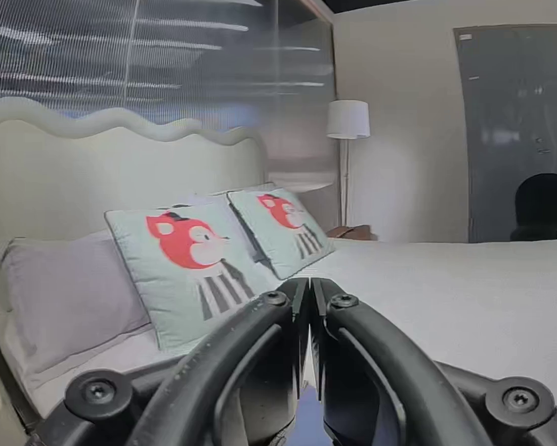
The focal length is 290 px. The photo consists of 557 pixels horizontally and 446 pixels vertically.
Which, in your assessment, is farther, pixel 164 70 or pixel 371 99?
pixel 371 99

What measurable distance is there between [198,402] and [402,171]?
3036 mm

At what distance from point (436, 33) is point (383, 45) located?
614 mm

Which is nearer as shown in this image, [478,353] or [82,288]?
[478,353]

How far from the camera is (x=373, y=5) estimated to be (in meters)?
2.495

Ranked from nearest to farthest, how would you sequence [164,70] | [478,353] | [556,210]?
1. [478,353]
2. [164,70]
3. [556,210]

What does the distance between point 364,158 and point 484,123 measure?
133.8cm

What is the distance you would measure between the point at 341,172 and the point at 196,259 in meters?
2.569

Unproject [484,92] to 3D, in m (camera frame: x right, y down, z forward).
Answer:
(2.044, -1.218, 2.132)

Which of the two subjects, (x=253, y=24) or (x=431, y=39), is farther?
(x=431, y=39)

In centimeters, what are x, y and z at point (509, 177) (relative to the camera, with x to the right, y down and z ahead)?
(226.4, -33.9, 218.9)

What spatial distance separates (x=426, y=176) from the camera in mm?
2626

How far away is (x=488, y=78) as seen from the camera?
2068mm

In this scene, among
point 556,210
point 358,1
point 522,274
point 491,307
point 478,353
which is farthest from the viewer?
point 358,1

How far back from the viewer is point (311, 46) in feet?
7.955

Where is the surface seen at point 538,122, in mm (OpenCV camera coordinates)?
(2535, -853, 1895)

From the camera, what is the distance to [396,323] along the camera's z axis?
68.8cm

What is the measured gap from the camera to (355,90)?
2.841 metres

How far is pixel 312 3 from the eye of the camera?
2326mm

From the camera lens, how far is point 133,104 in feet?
3.429

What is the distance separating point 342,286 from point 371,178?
2.224 metres

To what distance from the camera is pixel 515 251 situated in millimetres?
960

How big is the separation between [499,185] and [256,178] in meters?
2.370
